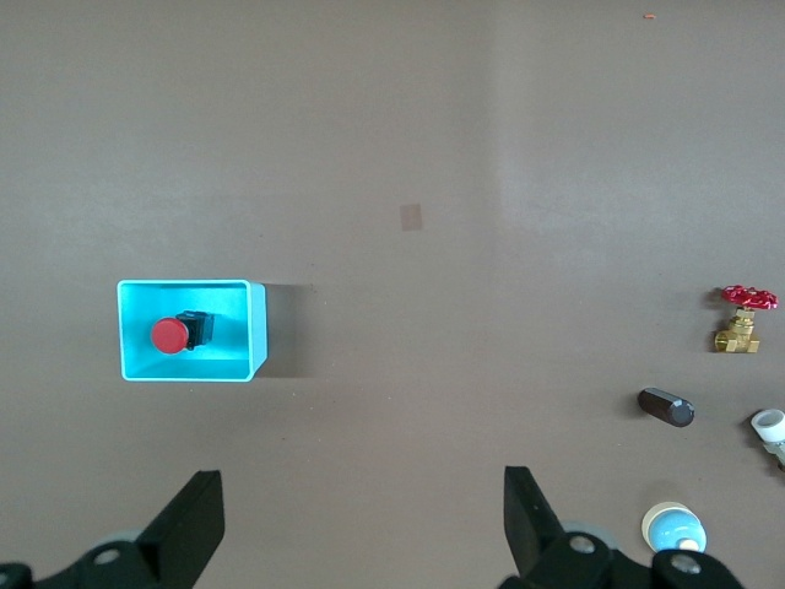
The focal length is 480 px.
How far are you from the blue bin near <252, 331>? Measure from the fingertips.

Something like 36.7 cm.

